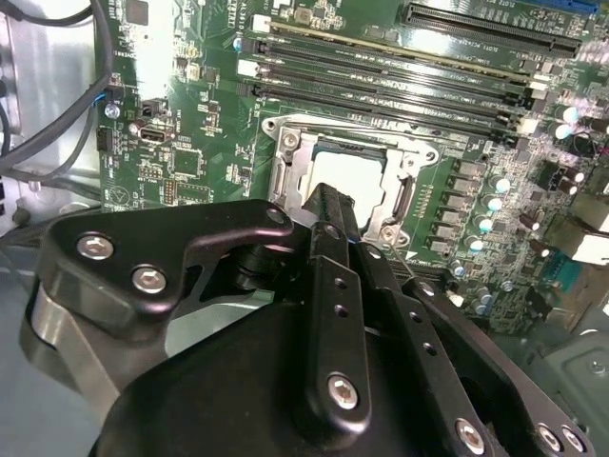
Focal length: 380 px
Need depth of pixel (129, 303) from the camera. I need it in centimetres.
6.4 centimetres.
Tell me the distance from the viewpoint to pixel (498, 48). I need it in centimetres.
19.5 centimetres.
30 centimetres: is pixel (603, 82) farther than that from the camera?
No.
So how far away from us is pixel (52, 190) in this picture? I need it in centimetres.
24.9 centimetres.
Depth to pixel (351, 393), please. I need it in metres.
0.063 metres.
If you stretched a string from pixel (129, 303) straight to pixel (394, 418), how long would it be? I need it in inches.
2.1 inches.
